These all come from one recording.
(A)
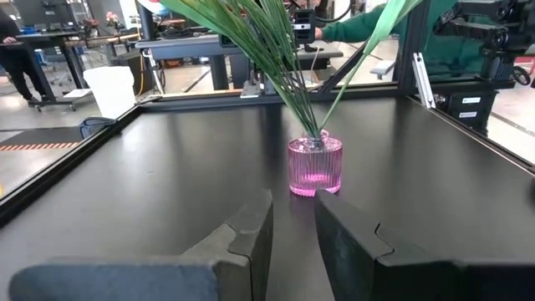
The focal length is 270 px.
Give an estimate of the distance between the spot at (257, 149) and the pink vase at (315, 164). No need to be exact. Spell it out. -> nineteen centimetres
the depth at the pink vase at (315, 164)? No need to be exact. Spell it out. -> thirty-three centimetres
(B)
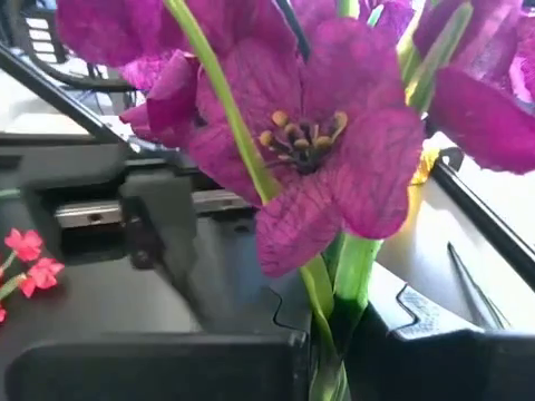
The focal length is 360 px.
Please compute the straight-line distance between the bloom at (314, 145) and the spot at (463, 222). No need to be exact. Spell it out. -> fifty centimetres
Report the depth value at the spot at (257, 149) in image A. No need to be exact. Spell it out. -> forty-nine centimetres
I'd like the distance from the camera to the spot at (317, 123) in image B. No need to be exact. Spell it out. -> seven centimetres
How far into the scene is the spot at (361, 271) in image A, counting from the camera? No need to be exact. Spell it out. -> seven centimetres
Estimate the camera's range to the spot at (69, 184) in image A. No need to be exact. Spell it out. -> forty-three centimetres
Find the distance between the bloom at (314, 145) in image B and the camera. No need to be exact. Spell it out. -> eight centimetres
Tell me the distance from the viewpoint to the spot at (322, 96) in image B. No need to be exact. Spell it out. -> seven centimetres
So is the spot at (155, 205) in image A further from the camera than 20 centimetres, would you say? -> yep
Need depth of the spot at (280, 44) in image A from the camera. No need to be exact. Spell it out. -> twenty-seven centimetres
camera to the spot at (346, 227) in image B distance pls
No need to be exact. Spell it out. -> seven centimetres
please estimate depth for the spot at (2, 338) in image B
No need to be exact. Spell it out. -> thirty-two centimetres
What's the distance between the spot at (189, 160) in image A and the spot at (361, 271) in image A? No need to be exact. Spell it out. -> forty-four centimetres
